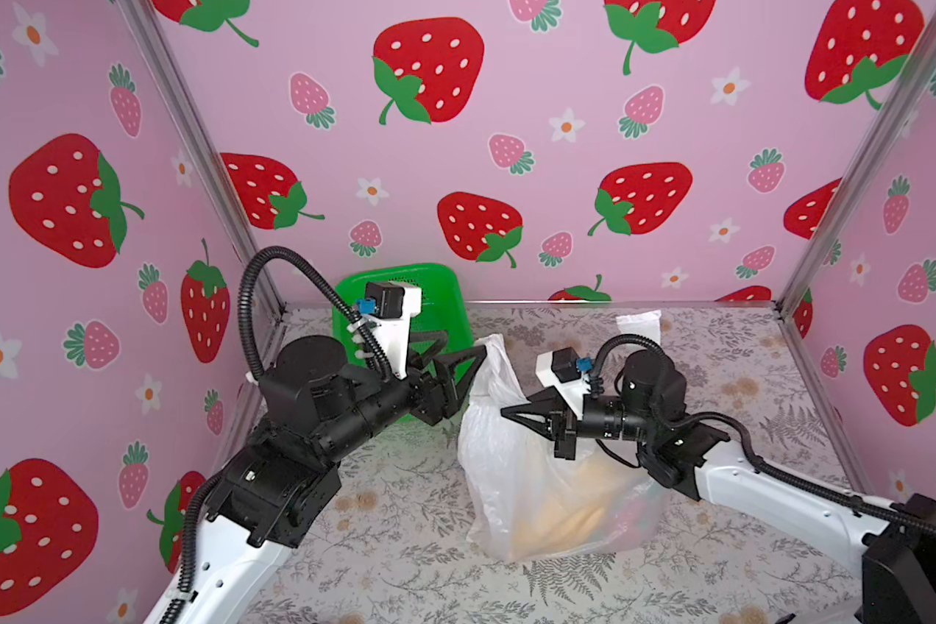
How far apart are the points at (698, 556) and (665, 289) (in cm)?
61.1
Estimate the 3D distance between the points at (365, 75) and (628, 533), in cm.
85.3
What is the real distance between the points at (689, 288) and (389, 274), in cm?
68.9
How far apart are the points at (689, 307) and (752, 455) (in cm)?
72.2
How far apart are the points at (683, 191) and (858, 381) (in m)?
0.494
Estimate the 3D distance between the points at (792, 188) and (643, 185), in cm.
29.9
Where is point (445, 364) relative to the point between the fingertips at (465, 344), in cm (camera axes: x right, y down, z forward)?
-1.3, 2.2, -8.7
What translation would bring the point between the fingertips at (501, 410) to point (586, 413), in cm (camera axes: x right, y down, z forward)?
10.6, -0.2, -4.4
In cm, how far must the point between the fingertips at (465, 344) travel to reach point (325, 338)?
18.5
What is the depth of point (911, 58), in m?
0.862
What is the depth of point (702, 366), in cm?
113.7
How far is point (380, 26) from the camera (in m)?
0.833
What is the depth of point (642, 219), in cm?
111.5
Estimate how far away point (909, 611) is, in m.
0.429
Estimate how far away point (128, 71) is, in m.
0.792
